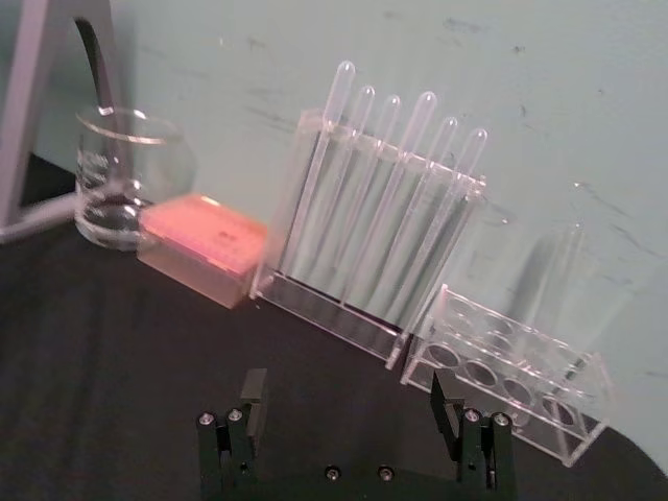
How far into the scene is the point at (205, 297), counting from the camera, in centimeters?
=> 38.6 cm.
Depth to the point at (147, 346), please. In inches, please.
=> 12.4 in.
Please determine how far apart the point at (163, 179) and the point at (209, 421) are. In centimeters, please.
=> 31.5 cm.
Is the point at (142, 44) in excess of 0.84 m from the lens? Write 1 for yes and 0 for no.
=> 0
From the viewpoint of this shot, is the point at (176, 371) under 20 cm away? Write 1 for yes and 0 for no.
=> 0
